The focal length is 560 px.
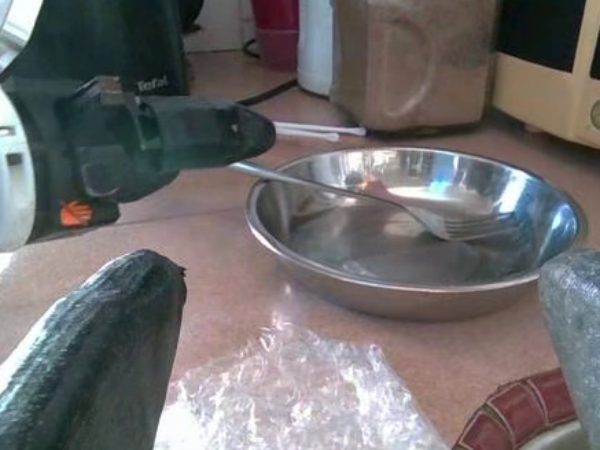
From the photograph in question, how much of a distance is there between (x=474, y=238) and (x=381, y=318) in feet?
0.27

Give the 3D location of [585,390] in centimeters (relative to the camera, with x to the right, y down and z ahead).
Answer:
(4.4, 2.6, 8.1)

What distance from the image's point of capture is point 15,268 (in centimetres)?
29.8

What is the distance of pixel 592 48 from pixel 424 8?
0.393 ft

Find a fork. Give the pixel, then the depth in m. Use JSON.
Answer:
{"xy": [378, 196], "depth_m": 0.318}

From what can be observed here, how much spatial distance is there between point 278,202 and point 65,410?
0.24 metres

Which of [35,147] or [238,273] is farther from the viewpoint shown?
[238,273]

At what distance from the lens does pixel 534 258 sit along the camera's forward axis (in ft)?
0.85

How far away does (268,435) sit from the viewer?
154mm

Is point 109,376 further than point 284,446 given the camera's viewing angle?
No

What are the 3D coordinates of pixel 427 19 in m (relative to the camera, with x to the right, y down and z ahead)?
(0.094, -0.151, 0.402)

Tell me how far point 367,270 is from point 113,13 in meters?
0.25

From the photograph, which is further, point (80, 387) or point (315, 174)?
point (315, 174)

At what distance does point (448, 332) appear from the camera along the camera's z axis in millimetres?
230

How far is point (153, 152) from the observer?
0.759 feet

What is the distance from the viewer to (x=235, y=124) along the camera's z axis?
0.851 ft

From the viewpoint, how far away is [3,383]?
63 millimetres

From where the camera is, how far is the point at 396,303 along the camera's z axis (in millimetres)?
217
